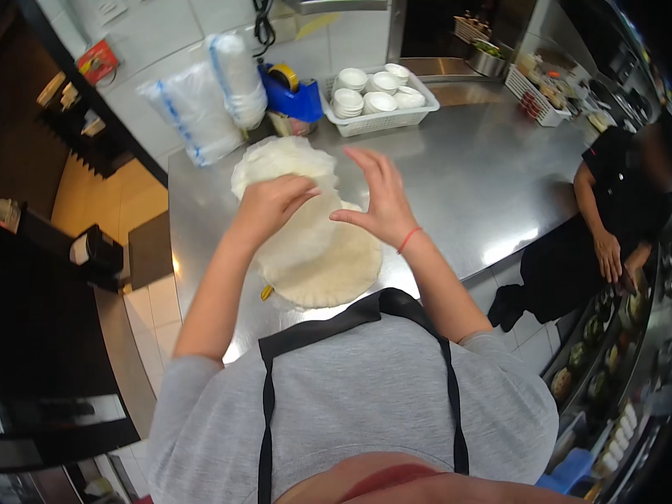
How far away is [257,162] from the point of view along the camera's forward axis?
0.427 meters

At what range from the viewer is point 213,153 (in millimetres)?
620

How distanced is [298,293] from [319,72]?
0.606 metres

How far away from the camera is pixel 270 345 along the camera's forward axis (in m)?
0.247

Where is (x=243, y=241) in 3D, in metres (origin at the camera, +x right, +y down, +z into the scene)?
(-0.111, -0.013, 0.296)

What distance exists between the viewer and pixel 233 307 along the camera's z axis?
0.319 metres

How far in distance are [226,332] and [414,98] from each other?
701 mm

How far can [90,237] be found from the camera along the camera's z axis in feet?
3.538

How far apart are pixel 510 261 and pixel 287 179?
4.741ft

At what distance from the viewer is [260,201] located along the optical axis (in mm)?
288

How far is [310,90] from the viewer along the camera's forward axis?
49.9 cm

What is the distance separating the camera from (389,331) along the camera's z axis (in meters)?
0.246

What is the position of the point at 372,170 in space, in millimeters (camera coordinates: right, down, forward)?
(45, -99, 302)

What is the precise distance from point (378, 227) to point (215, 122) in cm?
49.7

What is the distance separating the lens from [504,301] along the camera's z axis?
143.8 cm

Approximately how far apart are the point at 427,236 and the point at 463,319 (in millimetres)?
124

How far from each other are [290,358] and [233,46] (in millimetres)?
515

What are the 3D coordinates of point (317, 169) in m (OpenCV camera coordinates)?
(-0.028, -0.134, 0.404)
